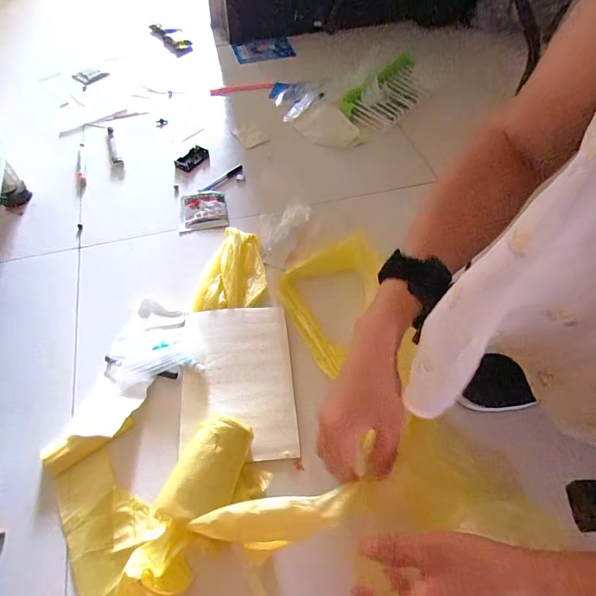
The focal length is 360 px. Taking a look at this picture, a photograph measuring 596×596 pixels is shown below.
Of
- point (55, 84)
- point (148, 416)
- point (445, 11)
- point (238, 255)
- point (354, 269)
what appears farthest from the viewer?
point (445, 11)

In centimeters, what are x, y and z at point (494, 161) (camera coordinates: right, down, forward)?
(15.6, -10.9, 30.8)

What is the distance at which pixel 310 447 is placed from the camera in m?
0.383

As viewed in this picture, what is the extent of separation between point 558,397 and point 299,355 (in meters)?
0.246

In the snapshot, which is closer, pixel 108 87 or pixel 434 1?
pixel 108 87

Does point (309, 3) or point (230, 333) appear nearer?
point (230, 333)

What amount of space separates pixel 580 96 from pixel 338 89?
549 millimetres

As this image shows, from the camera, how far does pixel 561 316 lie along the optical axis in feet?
0.799

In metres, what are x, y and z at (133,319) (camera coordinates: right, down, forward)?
(-0.216, 0.028, 0.456)

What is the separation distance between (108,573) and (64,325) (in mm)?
396

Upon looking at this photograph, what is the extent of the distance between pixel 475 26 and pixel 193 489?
108.4 centimetres

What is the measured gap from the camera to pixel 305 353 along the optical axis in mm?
437

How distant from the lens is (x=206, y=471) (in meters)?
0.323

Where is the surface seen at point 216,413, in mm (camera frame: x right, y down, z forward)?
(-92, 130, 392)

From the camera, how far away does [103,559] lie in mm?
313

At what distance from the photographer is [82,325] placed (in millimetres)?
560

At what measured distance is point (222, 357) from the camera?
0.424 metres

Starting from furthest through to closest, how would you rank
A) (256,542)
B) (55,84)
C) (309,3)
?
(309,3), (55,84), (256,542)

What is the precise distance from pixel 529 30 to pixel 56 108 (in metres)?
1.043

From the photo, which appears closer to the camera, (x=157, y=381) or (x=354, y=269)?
(x=157, y=381)

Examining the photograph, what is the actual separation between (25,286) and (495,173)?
2.050ft

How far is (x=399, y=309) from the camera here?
30.5 centimetres

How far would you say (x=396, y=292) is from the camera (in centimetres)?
30.7
